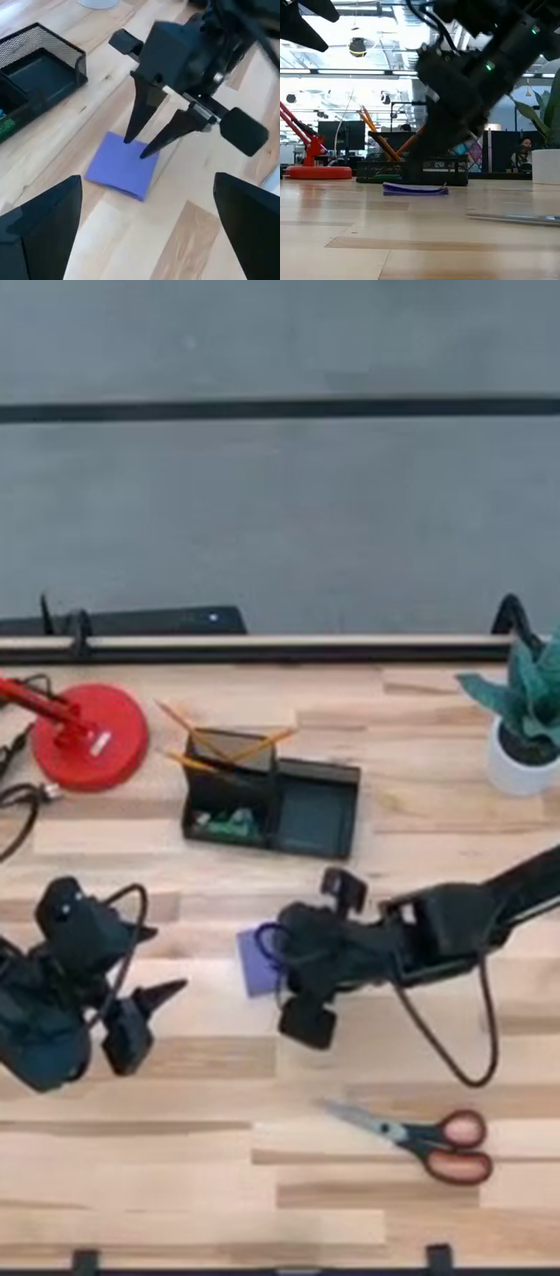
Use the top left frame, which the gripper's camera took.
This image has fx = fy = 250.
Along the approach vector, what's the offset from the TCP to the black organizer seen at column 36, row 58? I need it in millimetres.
approximately 325 mm

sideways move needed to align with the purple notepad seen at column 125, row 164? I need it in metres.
0.014 m left

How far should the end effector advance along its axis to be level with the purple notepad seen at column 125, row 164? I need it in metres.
approximately 0.190 m

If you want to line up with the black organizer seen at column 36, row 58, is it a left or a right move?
left

